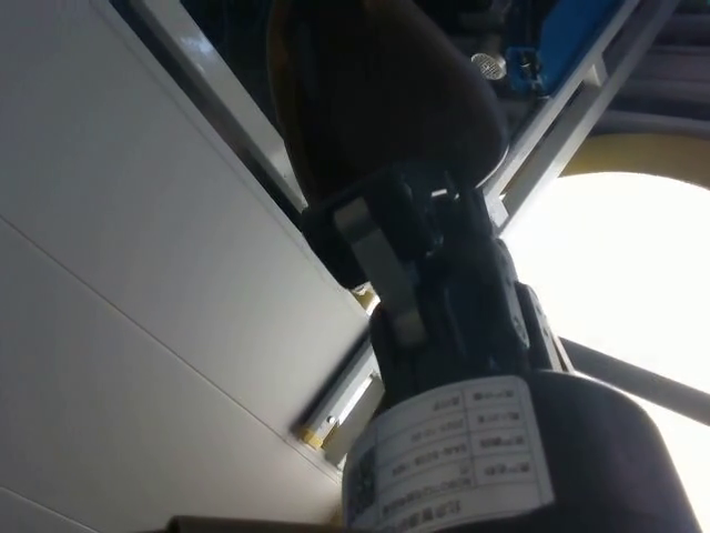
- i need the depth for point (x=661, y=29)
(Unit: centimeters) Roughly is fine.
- 253 centimeters, roughly.
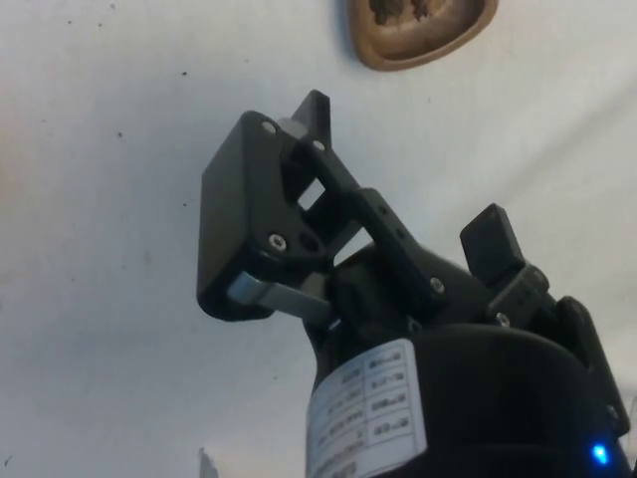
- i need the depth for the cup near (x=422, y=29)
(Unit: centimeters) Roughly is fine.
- 32 centimeters, roughly.
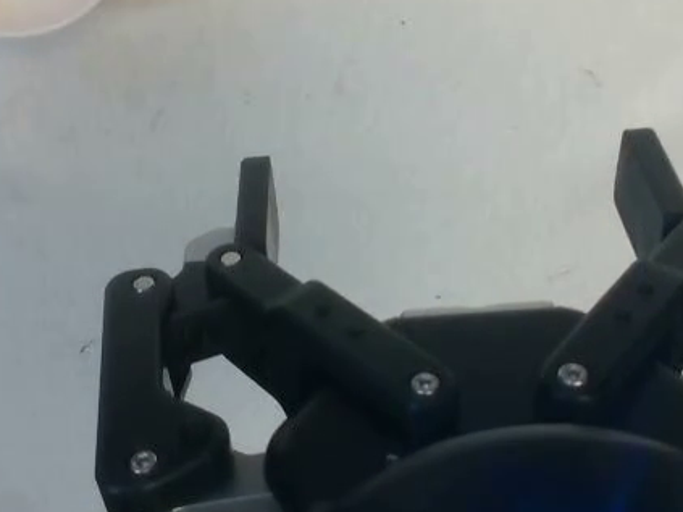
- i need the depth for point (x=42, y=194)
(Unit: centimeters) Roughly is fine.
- 56 centimeters, roughly.
